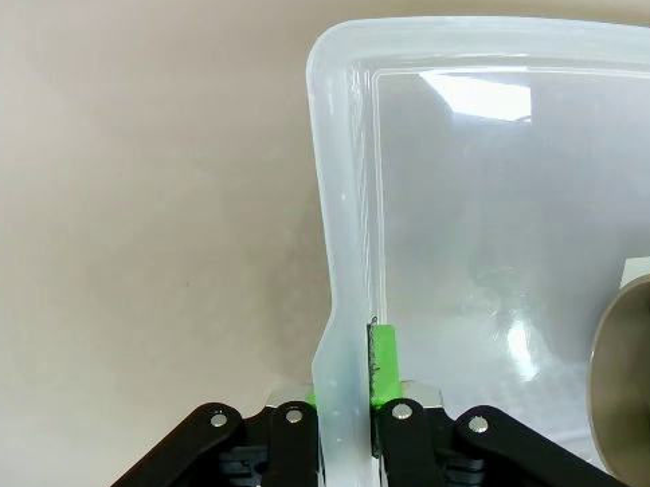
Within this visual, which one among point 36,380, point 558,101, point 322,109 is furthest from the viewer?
point 36,380

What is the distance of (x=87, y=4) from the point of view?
0.502 ft

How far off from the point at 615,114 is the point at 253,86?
5.22 inches

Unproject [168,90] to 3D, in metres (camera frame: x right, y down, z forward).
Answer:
(-0.058, -0.055, 0.166)

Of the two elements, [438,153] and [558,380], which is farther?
[558,380]

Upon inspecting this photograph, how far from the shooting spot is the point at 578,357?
0.193 m

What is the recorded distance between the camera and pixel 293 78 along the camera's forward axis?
0.161 m

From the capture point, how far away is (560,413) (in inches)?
8.17

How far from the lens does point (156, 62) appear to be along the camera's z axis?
0.161 metres

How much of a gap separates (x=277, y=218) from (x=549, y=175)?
0.339 ft

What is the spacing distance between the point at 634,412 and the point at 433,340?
0.098 metres

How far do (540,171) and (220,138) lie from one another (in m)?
0.117

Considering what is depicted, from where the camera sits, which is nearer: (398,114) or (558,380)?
(398,114)

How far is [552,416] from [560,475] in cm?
14.7

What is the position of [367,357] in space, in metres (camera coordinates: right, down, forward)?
(0.011, 0.030, 0.124)

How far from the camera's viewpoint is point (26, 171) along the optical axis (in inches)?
7.17

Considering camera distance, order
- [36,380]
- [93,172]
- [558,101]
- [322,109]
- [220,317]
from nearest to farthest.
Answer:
[322,109], [558,101], [93,172], [220,317], [36,380]

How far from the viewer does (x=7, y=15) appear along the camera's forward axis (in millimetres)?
154

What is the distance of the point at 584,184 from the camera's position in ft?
0.538

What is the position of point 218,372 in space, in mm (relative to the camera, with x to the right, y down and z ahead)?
(-50, 60, 217)

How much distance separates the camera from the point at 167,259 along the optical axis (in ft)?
0.637

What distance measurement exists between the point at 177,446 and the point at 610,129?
0.172 meters
